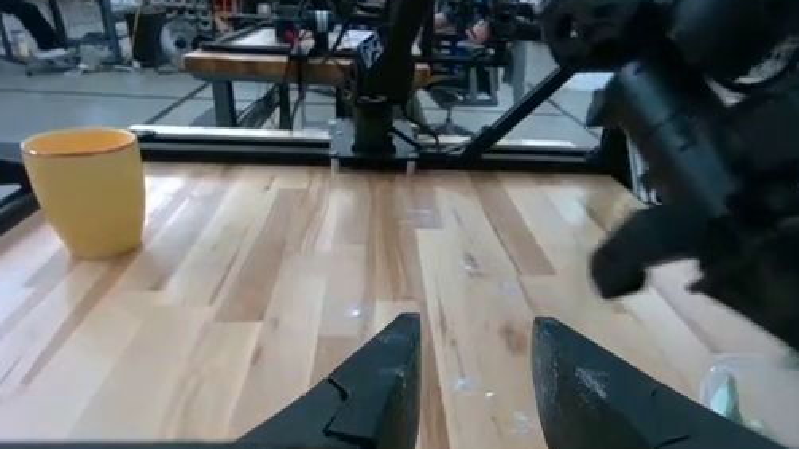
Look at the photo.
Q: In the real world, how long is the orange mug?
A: Around 12.1 centimeters, longest side.
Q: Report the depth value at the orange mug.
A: That's 42.3 centimeters.
